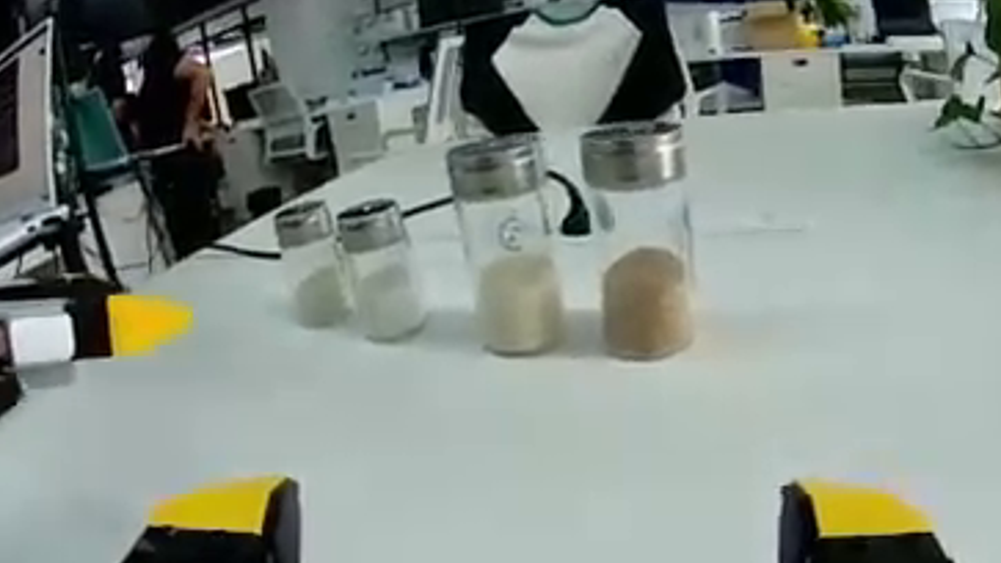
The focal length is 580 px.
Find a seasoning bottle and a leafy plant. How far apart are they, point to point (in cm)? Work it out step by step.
Seasoning bottle: pixel (494, 175), depth ≈ 31.3 cm
Leafy plant: pixel (825, 6), depth ≈ 269.9 cm
Difference across the image ≈ 195.6 cm
Depth difference = 269.9 - 31.3 = 238.6 cm
Total distance = sqrt(difference across the image^2 + depth difference^2) = sqrt(195.6^2 + 238.6^2) = 308.5 cm
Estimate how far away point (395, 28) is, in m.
5.470
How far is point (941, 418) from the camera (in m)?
0.210
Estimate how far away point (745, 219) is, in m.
0.499
